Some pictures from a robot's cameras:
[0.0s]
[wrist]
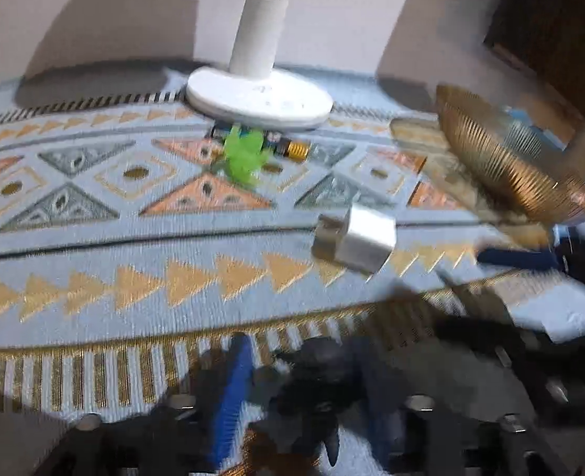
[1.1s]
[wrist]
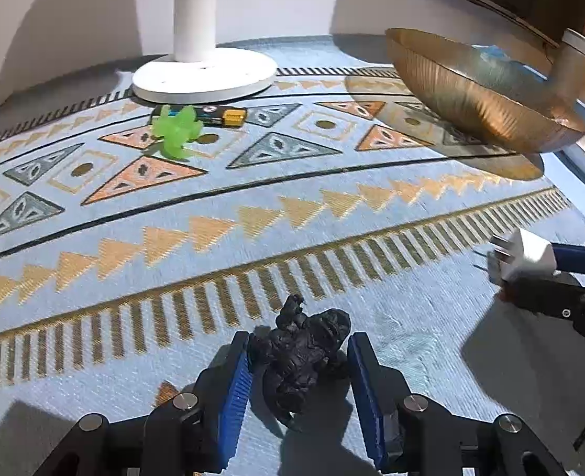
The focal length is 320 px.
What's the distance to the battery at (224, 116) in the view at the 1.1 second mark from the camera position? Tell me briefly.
About 23.8 centimeters.
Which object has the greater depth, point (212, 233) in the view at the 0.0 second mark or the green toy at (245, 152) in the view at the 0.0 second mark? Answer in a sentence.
That would be the green toy at (245, 152) in the view at the 0.0 second mark.
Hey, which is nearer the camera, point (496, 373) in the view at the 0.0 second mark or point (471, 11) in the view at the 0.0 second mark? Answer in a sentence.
Point (496, 373) in the view at the 0.0 second mark is in front.
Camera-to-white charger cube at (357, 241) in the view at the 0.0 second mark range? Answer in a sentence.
That's 17.2 centimeters.
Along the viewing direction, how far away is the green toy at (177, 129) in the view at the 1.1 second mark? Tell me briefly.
Roughly 21.0 centimeters.
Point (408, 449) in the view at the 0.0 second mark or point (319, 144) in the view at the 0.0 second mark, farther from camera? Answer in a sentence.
Point (319, 144) in the view at the 0.0 second mark is further.
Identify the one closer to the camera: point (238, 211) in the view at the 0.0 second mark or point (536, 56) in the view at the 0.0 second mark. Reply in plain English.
Point (238, 211) in the view at the 0.0 second mark, I think.
